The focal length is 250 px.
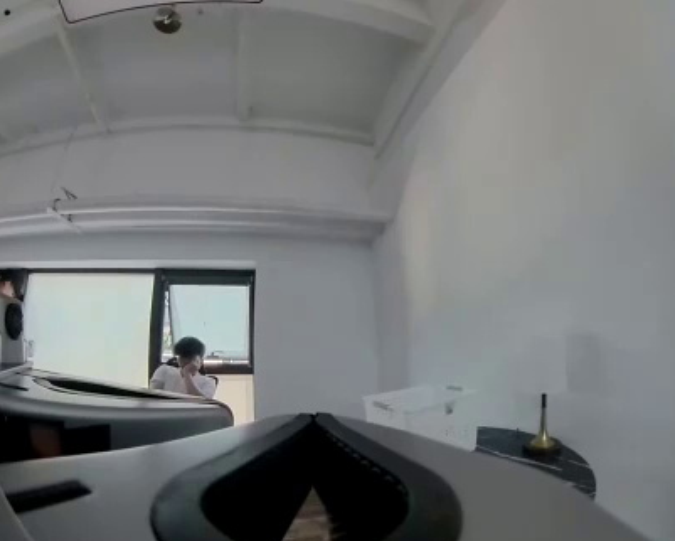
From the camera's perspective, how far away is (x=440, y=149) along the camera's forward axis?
4.535ft

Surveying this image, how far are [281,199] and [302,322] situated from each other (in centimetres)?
96.4

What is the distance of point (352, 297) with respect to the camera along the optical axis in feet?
7.144

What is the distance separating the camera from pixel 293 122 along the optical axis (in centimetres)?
237.0

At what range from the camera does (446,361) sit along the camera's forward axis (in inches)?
50.38

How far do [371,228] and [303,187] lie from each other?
2.325ft

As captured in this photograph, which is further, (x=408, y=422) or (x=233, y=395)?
(x=233, y=395)

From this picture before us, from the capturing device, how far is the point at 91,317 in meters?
1.773

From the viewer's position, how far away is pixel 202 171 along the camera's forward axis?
2.026 m

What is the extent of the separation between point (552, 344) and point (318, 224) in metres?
1.668

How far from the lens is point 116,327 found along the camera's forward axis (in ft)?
5.983

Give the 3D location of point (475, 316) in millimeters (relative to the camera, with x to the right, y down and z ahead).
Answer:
(655, 206, 1117)

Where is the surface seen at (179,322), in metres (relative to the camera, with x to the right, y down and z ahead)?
(-1.443, 0.461, 2.040)

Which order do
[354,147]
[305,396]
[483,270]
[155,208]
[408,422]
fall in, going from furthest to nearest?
[354,147] > [305,396] > [155,208] > [483,270] > [408,422]

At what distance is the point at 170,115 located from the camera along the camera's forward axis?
205.6 cm

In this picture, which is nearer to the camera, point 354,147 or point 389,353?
point 389,353

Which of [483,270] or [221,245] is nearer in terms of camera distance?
[483,270]

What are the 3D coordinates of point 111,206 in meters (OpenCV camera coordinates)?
(-1.577, -0.486, 1.404)

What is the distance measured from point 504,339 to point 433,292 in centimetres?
54.0

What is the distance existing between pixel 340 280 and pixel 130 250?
1.858m

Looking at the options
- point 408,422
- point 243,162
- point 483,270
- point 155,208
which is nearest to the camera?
point 408,422

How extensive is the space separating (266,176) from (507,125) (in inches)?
73.02

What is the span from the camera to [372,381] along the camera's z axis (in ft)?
6.682
